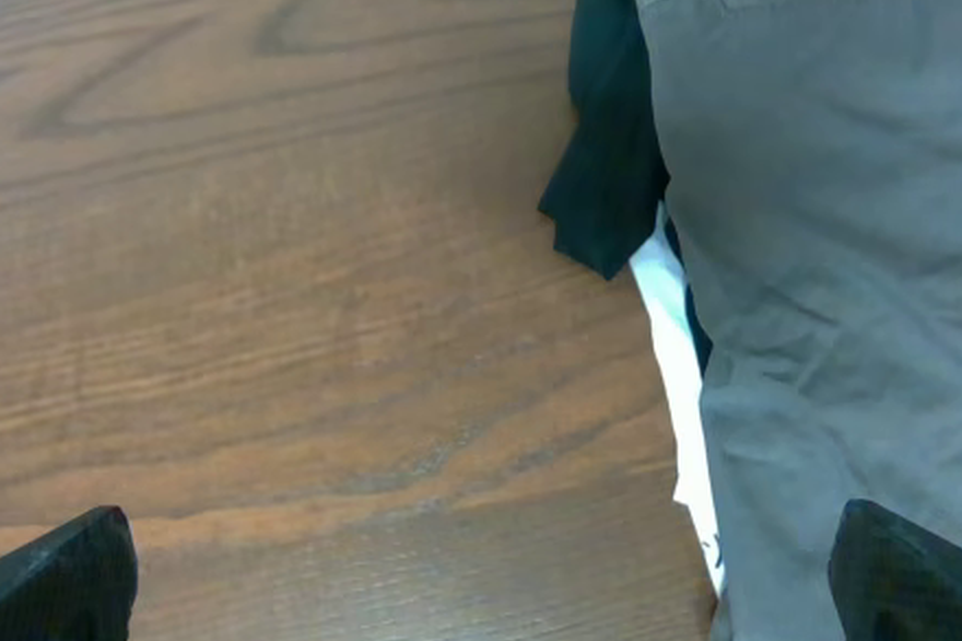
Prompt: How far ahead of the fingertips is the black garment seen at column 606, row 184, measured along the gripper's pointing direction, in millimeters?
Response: 231 millimeters along the approach axis.

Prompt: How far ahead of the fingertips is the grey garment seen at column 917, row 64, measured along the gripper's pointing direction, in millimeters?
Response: 209 millimeters along the approach axis.

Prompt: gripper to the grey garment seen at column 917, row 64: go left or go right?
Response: Looks like right.

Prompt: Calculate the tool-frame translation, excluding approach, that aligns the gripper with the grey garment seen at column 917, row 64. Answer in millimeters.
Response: The gripper should go 165 millimeters right and 43 millimeters up.

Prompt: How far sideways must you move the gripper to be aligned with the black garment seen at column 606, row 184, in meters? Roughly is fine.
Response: 0.05 meters right, more or less.

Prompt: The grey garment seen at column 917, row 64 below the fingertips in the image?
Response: No.

